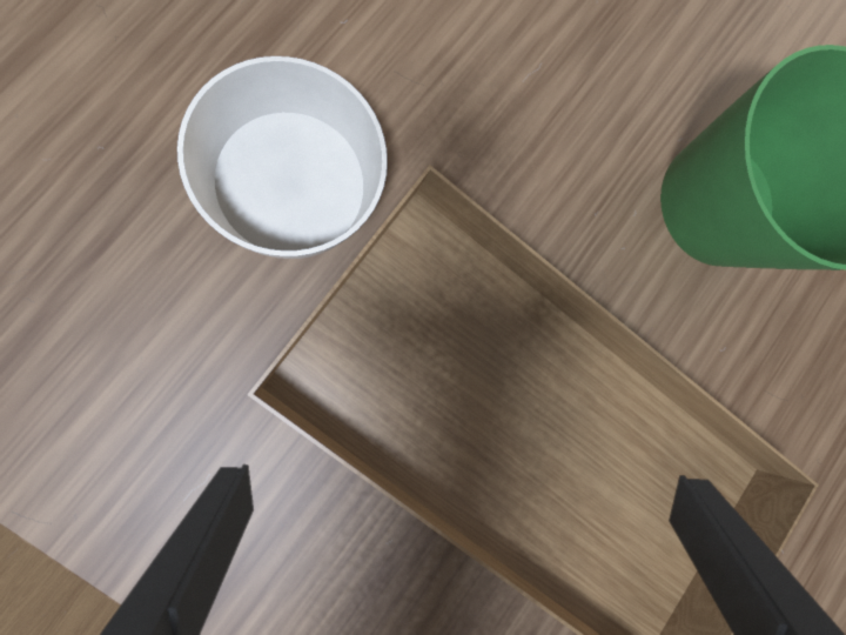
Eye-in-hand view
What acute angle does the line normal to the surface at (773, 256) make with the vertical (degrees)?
80
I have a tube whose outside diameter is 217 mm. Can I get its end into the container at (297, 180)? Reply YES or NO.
NO
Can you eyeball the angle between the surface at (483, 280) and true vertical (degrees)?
90
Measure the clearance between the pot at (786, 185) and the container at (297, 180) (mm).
212
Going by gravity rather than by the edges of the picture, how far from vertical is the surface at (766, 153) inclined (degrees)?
11
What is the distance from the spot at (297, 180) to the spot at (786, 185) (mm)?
383
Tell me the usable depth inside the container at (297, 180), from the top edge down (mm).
54
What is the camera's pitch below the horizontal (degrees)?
79
